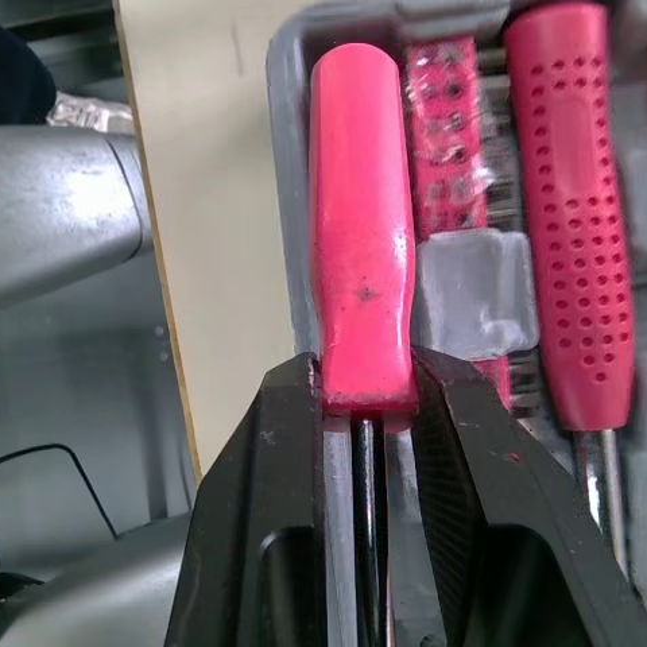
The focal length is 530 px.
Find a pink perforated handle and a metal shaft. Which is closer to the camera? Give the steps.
Pink perforated handle: at (558, 41), depth ≈ 12.0 cm
Metal shaft: at (365, 432), depth ≈ 8.6 cm
Comparison: 8.6 < 12.0
Closer to the camera: metal shaft
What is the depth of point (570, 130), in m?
0.121
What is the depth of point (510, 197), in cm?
13.0
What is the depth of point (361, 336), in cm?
8.8
